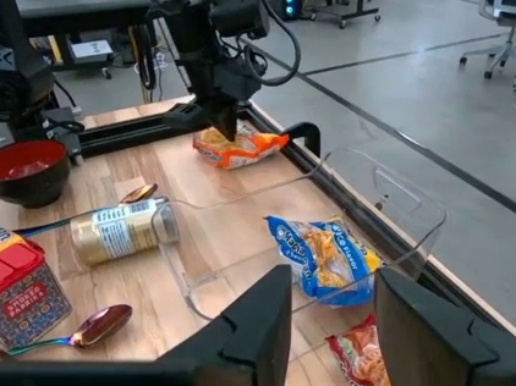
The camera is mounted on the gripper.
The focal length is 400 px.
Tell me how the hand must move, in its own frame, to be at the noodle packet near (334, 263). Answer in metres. right by 0.027, down by 0.131 and forward by 0.264
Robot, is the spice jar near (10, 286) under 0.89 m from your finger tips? yes
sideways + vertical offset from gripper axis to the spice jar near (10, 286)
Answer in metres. left by 0.269 and down by 0.129
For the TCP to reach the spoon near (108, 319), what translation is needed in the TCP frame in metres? left by 0.196, down by 0.175 and forward by 0.230
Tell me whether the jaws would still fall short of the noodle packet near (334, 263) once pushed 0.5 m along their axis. no
